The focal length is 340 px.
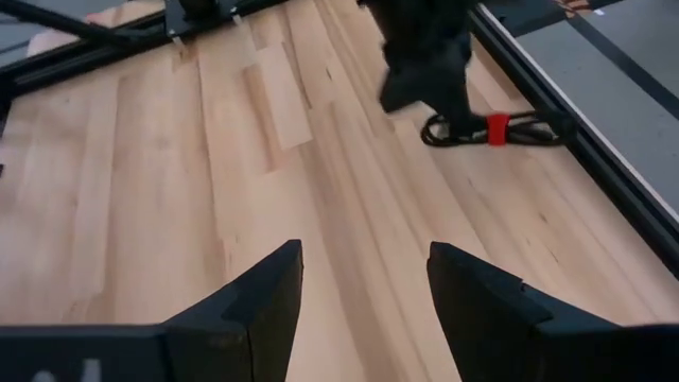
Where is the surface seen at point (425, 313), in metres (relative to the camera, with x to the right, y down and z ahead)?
(0.079, 0.108, 0.309)

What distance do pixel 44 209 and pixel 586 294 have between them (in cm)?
62.8

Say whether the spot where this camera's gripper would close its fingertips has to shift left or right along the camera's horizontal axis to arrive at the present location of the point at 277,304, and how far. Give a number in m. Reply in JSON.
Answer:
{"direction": "left", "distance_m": 0.024}

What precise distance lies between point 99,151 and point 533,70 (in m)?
0.585

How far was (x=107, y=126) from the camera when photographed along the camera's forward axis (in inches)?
20.09

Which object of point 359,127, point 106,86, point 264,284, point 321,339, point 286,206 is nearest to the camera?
point 264,284

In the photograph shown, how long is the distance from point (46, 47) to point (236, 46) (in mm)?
386

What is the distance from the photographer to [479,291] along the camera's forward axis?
0.076 metres

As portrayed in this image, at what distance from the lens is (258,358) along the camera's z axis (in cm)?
6.3

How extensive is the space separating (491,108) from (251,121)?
0.996ft

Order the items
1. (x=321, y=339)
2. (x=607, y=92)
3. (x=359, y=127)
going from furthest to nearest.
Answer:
(x=607, y=92) → (x=359, y=127) → (x=321, y=339)

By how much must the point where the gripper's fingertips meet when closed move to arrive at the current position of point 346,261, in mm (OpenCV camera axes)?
(-2, 50, 237)

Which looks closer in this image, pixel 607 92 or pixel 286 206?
pixel 286 206

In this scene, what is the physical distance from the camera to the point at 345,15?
1.774 ft

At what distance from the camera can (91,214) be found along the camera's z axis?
0.433 meters

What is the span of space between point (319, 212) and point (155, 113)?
315mm

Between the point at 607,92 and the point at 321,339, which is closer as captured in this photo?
the point at 321,339

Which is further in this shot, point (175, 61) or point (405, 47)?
point (175, 61)

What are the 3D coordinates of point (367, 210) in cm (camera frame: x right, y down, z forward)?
(3.2, 1.8, 36.9)

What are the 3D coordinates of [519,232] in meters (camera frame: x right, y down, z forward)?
(0.175, 0.038, 0.330)

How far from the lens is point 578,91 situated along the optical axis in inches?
57.74

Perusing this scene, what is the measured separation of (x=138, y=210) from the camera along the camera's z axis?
0.422 m

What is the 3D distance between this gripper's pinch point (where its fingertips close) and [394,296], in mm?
230

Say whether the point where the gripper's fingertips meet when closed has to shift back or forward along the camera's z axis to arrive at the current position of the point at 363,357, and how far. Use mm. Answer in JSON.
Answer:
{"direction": "forward", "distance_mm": 192}

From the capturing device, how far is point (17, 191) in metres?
0.475

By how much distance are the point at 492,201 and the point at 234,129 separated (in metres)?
0.330

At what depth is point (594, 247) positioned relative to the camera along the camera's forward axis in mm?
312
